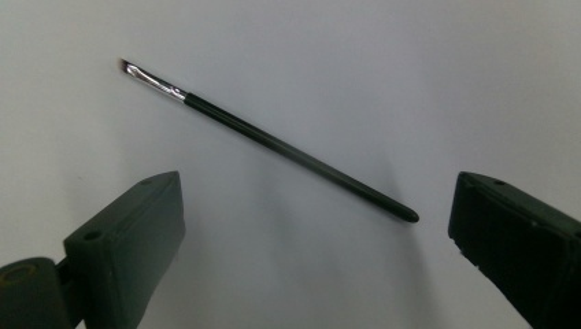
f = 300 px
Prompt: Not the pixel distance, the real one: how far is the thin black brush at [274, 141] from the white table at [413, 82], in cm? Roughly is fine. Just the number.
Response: 7

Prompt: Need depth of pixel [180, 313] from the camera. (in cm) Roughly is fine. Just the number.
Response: 13

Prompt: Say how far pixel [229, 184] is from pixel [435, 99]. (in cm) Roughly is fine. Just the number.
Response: 10

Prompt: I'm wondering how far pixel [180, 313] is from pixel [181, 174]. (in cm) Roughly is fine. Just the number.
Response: 6

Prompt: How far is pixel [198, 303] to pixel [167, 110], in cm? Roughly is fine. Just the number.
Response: 9

